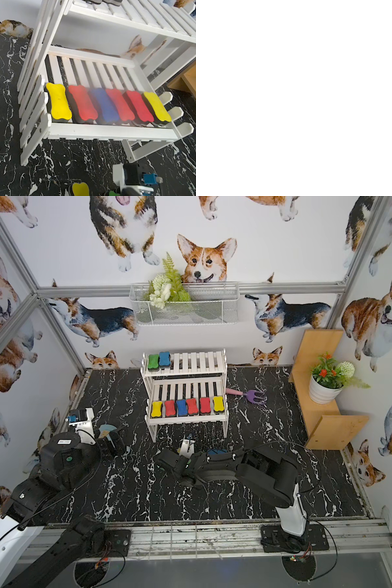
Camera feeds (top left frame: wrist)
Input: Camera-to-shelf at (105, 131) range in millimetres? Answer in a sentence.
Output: Along the camera's viewing axis, the shelf at (105, 131) is 321 mm out.
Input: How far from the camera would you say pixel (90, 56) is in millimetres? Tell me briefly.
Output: The camera's distance to pixel (90, 56) comes out to 438 mm.
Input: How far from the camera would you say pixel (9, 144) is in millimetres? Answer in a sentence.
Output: In this image, the depth of pixel (9, 144) is roughly 347 mm.
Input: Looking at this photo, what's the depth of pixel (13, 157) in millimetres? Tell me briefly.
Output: Pixel (13, 157) is at a depth of 337 mm.
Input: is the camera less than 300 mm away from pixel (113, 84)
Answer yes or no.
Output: No
